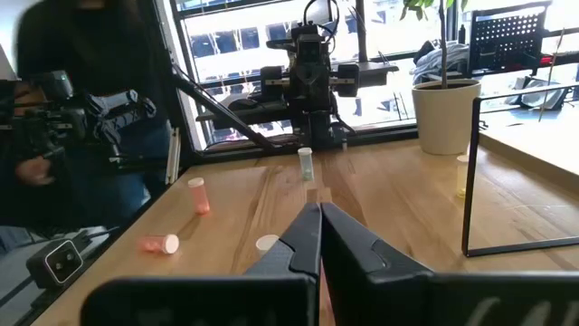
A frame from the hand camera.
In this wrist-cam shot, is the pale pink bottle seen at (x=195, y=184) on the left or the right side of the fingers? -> left
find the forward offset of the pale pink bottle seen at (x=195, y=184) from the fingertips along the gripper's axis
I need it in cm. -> 36.4
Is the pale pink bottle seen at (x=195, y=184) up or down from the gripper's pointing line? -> down
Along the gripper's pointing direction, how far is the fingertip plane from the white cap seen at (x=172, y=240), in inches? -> 10.2
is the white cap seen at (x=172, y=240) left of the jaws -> Yep.
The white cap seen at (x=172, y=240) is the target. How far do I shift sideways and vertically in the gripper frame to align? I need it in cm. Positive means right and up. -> -19.0, -19.6
